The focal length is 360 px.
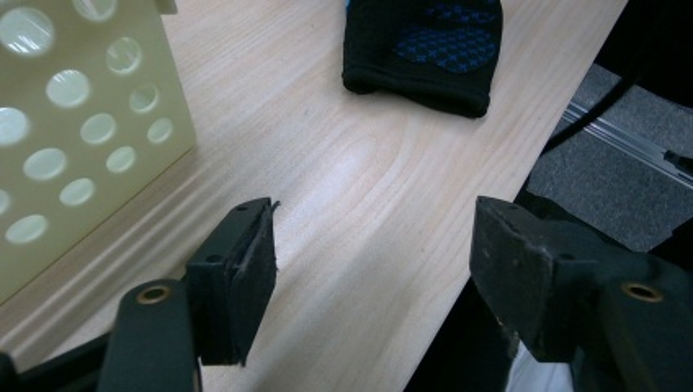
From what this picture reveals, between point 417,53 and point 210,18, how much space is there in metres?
0.10

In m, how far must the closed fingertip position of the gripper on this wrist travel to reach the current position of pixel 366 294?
0.03

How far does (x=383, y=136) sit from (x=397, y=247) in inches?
2.03

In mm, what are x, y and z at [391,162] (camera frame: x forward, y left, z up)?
(150, -19, 14)

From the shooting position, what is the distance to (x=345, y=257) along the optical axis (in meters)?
0.13

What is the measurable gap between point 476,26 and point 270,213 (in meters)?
0.16

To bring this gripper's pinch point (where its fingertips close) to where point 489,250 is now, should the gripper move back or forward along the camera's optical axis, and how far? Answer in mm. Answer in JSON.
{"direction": "back", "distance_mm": 27}

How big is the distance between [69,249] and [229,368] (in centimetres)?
6.5

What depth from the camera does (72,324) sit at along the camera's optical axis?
0.346ft

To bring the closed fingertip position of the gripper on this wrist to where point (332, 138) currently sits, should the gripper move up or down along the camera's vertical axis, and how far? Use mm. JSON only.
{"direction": "up", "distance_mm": 32}

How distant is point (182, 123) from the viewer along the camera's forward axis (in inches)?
4.86

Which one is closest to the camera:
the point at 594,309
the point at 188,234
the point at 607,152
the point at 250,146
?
the point at 594,309

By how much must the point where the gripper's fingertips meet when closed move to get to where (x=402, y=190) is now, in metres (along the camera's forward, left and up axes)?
(0.031, -0.013, 0.010)

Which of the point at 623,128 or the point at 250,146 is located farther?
the point at 623,128

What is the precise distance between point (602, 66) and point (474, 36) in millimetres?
1178

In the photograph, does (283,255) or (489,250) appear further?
(283,255)

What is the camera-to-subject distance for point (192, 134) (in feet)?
0.44

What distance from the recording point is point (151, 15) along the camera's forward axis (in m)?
0.09

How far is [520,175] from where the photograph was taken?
0.510 feet

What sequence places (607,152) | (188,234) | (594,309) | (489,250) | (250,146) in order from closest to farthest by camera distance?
1. (594,309)
2. (489,250)
3. (188,234)
4. (250,146)
5. (607,152)

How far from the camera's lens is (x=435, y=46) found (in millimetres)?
167

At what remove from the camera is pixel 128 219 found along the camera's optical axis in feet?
0.40

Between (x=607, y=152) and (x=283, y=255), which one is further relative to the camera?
(x=607, y=152)

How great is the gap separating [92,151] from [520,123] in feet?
0.57

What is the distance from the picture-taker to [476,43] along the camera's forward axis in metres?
0.17

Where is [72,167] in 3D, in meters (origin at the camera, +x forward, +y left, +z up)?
(0.096, 0.075, 0.008)

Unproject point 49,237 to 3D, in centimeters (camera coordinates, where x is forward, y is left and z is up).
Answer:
(10.4, 8.8, -1.2)
